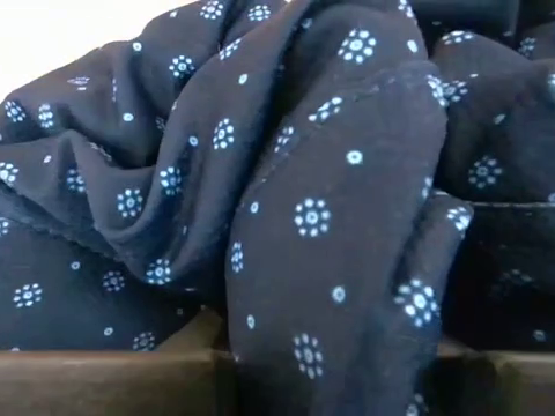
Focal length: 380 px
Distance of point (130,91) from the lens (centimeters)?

Depth: 10.4 centimeters.

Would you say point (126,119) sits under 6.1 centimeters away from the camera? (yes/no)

no

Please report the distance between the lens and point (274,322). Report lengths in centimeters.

The camera is 6.6 centimeters from point (274,322).

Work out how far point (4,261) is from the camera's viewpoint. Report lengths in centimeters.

Maybe 10.5 centimeters.

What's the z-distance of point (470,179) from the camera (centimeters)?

Somewhere near 8.0 centimeters.

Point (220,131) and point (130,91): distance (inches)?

~1.6 inches

